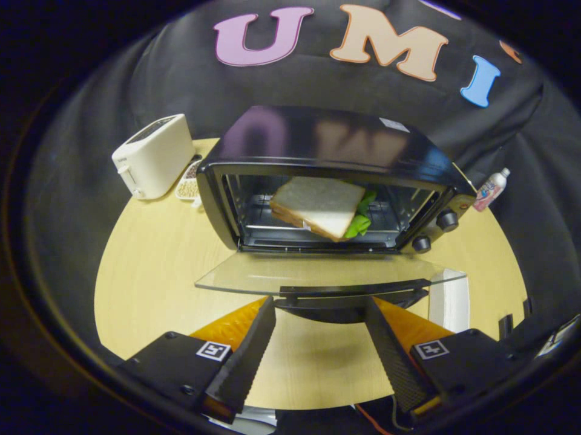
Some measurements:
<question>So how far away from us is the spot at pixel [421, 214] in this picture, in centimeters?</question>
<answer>Estimated at 23.6 centimeters.</answer>
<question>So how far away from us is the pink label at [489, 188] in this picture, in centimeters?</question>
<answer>Estimated at 36.3 centimeters.</answer>
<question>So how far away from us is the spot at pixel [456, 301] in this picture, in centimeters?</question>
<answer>Estimated at 20.9 centimeters.</answer>
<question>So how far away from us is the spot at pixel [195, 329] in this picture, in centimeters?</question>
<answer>Estimated at 23.3 centimeters.</answer>
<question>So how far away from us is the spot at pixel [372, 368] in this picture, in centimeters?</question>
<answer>Estimated at 18.4 centimeters.</answer>
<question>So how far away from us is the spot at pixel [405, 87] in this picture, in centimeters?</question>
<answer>Estimated at 42.0 centimeters.</answer>
